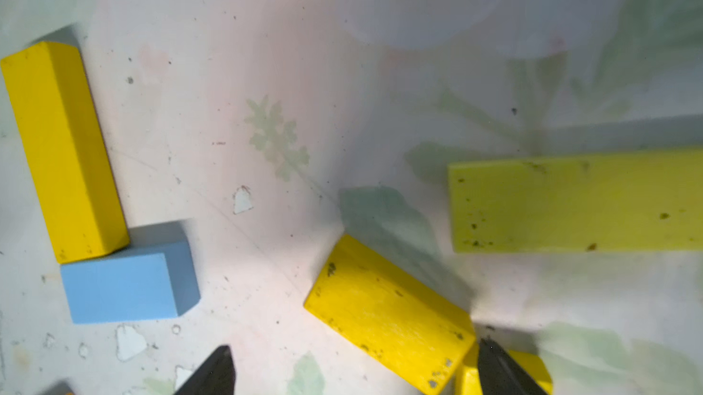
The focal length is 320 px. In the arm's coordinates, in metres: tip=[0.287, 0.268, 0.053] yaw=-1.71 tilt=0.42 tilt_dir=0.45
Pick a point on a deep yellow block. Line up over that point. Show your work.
Deep yellow block: at (374, 304)
Where the gripper would land: (364, 306)
Offset right in the picture ≈ 0.003 m
Offset up in the picture ≈ 0.000 m
Picture right, in the arm's axes = (cos(yaw), sin(yaw)) = (cos(-1.71), sin(-1.71)) = (-0.139, -0.990)
Picture up, in the arm's axes = (-sin(yaw), cos(yaw)) = (0.990, -0.139)
Move = offset right × picture right + offset up × picture up = 0.003 × (-0.139, -0.990) + 0.000 × (0.990, -0.139) = (0.000, -0.003) m
Target = tip + move = (0.287, 0.268) + (0.000, -0.003) = (0.287, 0.265) m
Length of the move = √(0.000² + (-0.003)²) = 0.003 m
Lined up to begin with (within 0.02 m)? 0.003 < 0.02, so yes
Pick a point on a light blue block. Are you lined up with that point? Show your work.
Light blue block: at (139, 284)
Where the gripper would land: (364, 306)
Offset right in the picture ≈ -0.101 m
Offset up in the picture ≈ -0.003 m
Picture right, in the arm's axes = (cos(yaw), sin(yaw)) = (cos(-1.71), sin(-1.71)) = (-0.139, -0.990)
Picture up, in the arm's axes = (-sin(yaw), cos(yaw)) = (0.990, -0.139)
Move = offset right × picture right + offset up × picture up = -0.101 × (-0.139, -0.990) + (-0.003) × (0.990, -0.139) = (0.011, 0.100) m
Target = tip + move = (0.287, 0.268) + (0.011, 0.100) = (0.298, 0.368) m
Length of the move = √(0.011² + 0.100²) = 0.101 m
Lined up (within 0.02 m)? 0.101 ≥ 0.02, so no
